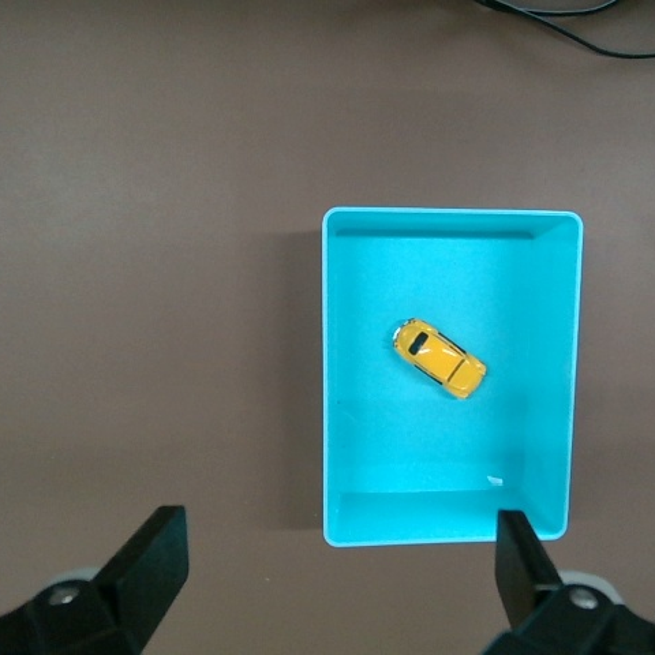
To fit around the car, the fingers should spread four centimetres.
distance from the car near x=438, y=360 to the bin near x=450, y=214 is roughly fifteen centimetres
The distance from the camera to the car is fifty-four centimetres.
At full length, the car measures close to ten centimetres.
